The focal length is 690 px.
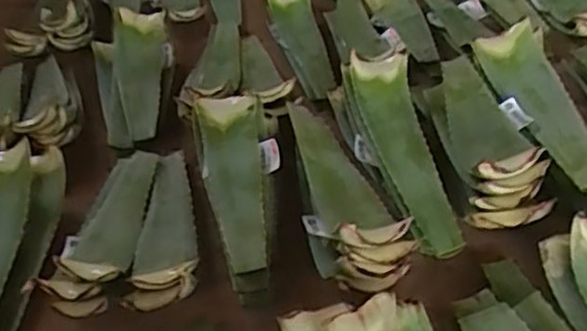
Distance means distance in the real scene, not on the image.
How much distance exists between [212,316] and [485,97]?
23.70 inches

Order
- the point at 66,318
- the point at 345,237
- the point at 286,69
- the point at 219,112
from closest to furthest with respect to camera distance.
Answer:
1. the point at 345,237
2. the point at 66,318
3. the point at 219,112
4. the point at 286,69

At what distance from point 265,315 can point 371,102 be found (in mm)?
467

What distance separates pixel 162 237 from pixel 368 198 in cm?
34.9

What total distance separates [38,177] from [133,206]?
0.702 ft

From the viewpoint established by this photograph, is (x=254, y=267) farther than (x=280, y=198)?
No

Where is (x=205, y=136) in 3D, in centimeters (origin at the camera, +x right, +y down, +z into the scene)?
(-16.4, -5.3, 128.1)

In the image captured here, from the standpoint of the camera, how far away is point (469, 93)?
1.265m

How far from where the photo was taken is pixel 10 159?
1.277 metres

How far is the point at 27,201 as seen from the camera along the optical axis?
4.126 feet

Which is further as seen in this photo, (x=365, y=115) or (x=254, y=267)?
(x=365, y=115)

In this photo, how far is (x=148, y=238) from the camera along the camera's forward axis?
1154 millimetres

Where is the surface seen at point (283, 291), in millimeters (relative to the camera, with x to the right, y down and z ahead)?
(-14, 187, 1030)

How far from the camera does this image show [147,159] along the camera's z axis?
1312 millimetres

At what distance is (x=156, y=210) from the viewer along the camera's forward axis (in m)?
1.234

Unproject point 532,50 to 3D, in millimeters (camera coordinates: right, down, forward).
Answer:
(431, -207, 1240)

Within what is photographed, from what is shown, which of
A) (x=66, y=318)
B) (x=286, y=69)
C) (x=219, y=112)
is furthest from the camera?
(x=286, y=69)

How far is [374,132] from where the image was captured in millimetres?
1263

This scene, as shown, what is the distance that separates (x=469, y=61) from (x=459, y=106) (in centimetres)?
13.8

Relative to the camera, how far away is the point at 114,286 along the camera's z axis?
1.030 metres

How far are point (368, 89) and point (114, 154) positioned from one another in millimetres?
532

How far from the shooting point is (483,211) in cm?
106.5

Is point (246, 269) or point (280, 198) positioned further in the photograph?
point (280, 198)
